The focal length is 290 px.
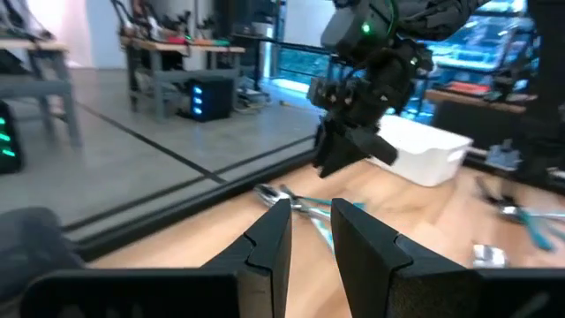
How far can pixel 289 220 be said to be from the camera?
8.8 cm

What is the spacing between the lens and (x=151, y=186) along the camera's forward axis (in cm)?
194.0

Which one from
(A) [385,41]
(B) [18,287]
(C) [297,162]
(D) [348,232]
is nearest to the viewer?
(D) [348,232]

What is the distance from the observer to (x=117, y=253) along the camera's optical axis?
1.000 ft

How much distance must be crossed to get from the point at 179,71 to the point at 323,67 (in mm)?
2603

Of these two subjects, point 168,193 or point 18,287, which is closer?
point 18,287

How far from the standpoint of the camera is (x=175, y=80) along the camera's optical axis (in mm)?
3091

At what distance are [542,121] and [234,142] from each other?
251.5cm

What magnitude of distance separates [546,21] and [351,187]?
399 mm

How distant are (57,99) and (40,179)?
41.72 inches

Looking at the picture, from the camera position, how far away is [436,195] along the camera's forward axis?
1.654 feet

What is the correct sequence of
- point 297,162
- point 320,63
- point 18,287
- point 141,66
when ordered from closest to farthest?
point 18,287
point 297,162
point 141,66
point 320,63

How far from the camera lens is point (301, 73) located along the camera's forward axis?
5.13 meters

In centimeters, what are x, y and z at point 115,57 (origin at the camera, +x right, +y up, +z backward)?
(-258.2, 157.7, -430.2)

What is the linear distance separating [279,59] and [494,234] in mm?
5295

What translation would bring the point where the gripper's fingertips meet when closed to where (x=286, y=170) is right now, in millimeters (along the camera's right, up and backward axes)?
(-8, 3, -411)

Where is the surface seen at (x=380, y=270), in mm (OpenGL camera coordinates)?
(22, -25, -66)

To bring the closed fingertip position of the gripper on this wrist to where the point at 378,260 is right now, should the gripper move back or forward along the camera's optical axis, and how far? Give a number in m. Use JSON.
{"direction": "back", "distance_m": 0.043}

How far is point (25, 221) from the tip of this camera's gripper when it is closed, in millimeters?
239

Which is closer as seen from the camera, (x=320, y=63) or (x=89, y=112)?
(x=89, y=112)

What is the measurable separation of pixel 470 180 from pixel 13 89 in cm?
269.8

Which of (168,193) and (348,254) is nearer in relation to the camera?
(348,254)

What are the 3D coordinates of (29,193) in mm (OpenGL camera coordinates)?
(-1562, -196, -1729)

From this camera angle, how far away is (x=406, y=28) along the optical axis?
33.2 cm

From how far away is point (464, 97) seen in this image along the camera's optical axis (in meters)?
1.72

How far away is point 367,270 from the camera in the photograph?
0.07m

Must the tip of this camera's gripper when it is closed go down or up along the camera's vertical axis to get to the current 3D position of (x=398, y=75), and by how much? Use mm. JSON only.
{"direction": "up", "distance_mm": 125}
